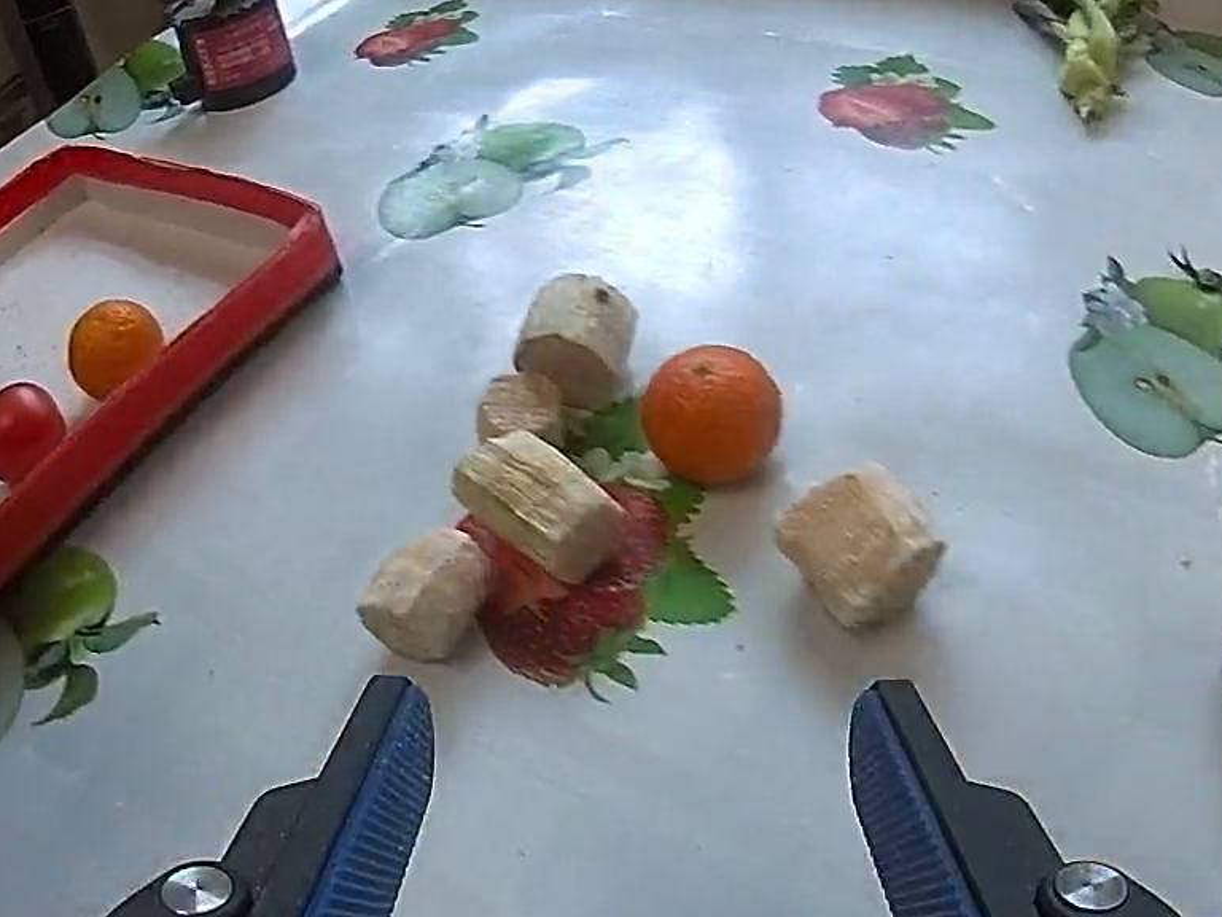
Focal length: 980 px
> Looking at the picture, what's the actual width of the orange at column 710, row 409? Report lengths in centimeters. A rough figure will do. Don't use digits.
four centimetres
